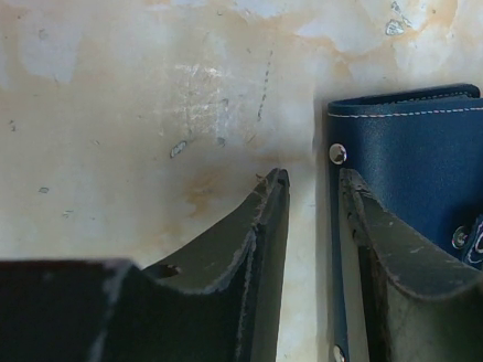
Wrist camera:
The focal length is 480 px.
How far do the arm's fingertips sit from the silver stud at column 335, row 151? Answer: Roughly 0.013 m.
